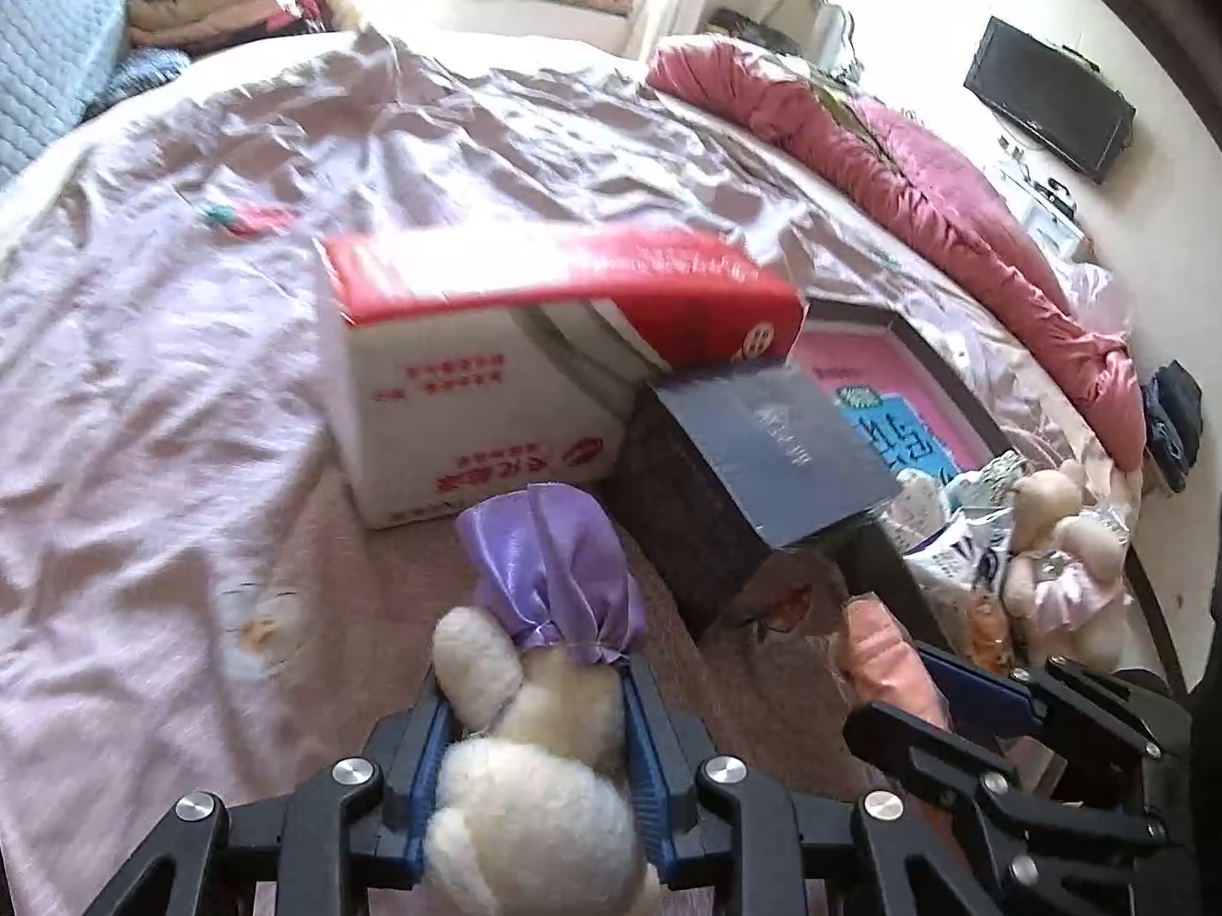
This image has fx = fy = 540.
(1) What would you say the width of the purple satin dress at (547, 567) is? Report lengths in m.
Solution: Approximately 0.034m.
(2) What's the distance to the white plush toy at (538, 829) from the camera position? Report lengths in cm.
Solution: Approximately 7.6cm.
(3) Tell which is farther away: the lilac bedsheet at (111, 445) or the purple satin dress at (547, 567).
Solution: The lilac bedsheet.
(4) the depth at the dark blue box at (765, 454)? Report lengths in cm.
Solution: Approximately 15.7cm.
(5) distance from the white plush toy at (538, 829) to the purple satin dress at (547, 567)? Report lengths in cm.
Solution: Approximately 5.2cm.
